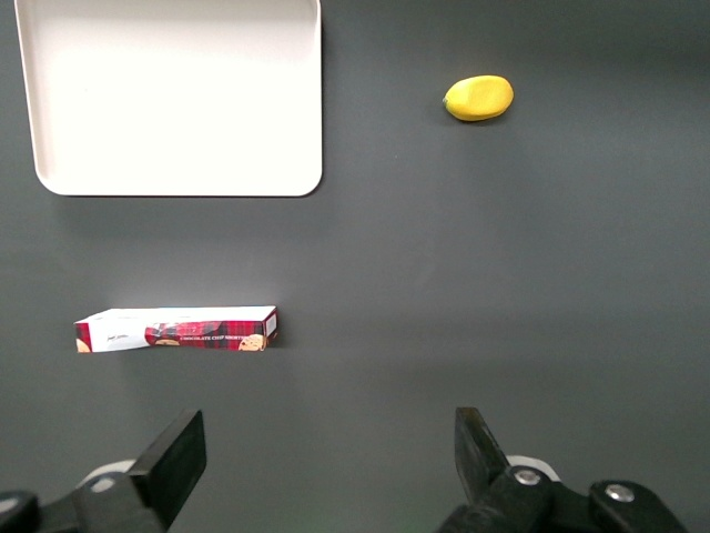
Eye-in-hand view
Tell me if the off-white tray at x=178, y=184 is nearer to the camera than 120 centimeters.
Yes.
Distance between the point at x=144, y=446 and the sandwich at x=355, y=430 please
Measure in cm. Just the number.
Not in the image.
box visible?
Yes.
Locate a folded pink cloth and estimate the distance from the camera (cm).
Not in view.
